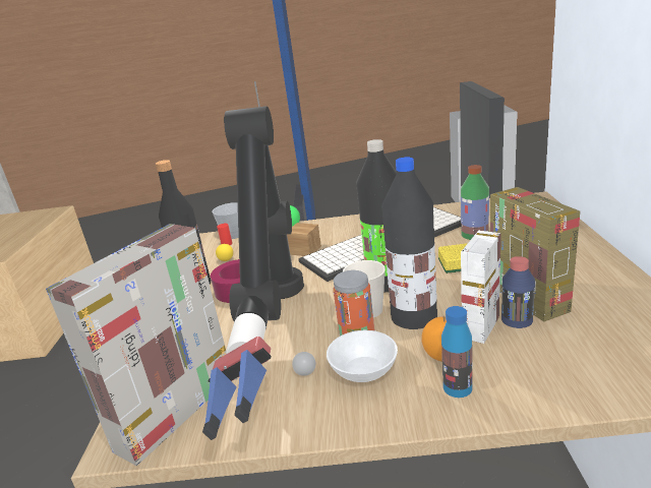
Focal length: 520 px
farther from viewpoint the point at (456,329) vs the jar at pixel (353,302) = jar at pixel (353,302)
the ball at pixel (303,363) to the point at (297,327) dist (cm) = 15.9
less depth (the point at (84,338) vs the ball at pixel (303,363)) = point at (84,338)
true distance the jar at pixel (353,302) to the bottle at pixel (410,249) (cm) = 13.4
